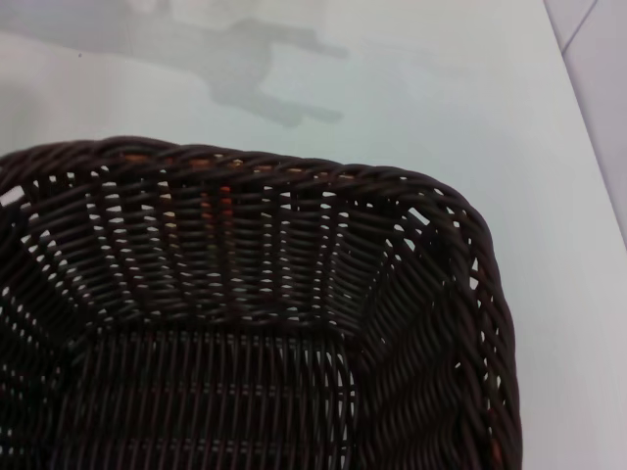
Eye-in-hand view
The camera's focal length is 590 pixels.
<question>How far is pixel <317, 320> from where the picture was taken, in centimeters? Answer in a sentence.</question>
<answer>The depth at pixel <317, 320> is 36.0 cm.</answer>
<question>I'd like the distance from the camera to pixel <118, 446>. Answer in centimeters. Answer in a sentence.</question>
<answer>Measured from the camera, pixel <118, 446> is 31.5 cm away.</answer>
<question>Find the distance between pixel <154, 309> and the camera. Answer in centimeters. Answer in a sentence.</question>
<answer>Pixel <154, 309> is at a depth of 35.0 cm.</answer>
<question>What is the true 3D distance from pixel <304, 328> to pixel <173, 346>, in centimeters? Answer in a sentence.</question>
<answer>In the real scene, pixel <304, 328> and pixel <173, 346> are separated by 7.8 cm, point to point.</answer>
<question>What is the distance between the camera and pixel <304, 328>, in centimeters? Answer in a sentence.</question>
<answer>The depth at pixel <304, 328> is 36.3 cm.</answer>
<question>What's the distance from my viewpoint to pixel <146, 322>, in centimeters? Answer in a sentence.</question>
<answer>The distance from the camera to pixel <146, 322> comes out to 35.5 cm.</answer>
<question>how far away is pixel <202, 440> from pixel <146, 322>
Answer in centimeters. Answer in a sentence.</question>
<answer>A straight line from pixel <146, 322> to pixel <202, 440> would be 7.8 cm long.</answer>
<question>Tell me how far it is between pixel <317, 320> and pixel <154, 309>. Answer in centimeters. Answer in a sentence.</question>
<answer>As the crow flies, pixel <317, 320> to pixel <154, 309> is 9.7 cm.</answer>
